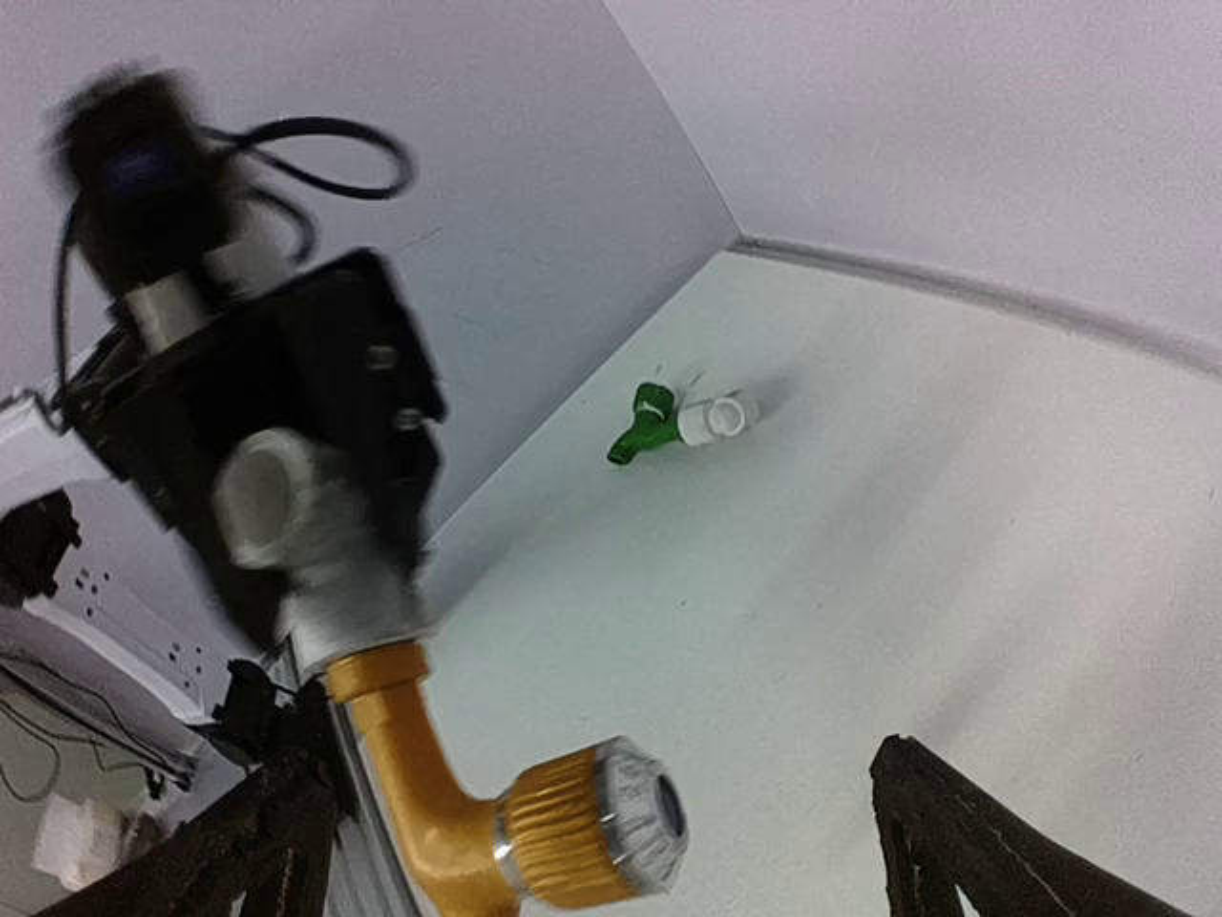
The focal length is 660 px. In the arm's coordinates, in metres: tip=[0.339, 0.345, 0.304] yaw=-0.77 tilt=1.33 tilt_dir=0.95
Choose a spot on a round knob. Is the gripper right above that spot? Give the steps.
Round knob: pixel (592, 826)
Spot straight below the gripper: (914, 905)
Offset right in the image ≈ -0.024 m
Offset up in the image ≈ 0.005 m
Image right, in the arm's axes = (cos(yaw), sin(yaw)) = (cos(-0.77), sin(-0.77)) = (0.718, -0.696)
Image up, in the arm's axes = (-sin(yaw), cos(yaw)) = (0.696, 0.718)
Move = offset right · image right + offset up · image up = -0.024 · (0.718, -0.696) + 0.005 · (0.696, 0.718) = (-0.014, 0.020) m
Goal = tip + move = (0.339, 0.345) + (-0.014, 0.020) = (0.325, 0.365) m
Length of the move = √((-0.014)² + 0.020²) = 0.024 m
Lined up (within 0.02 m)? 0.024 ≥ 0.02, so no
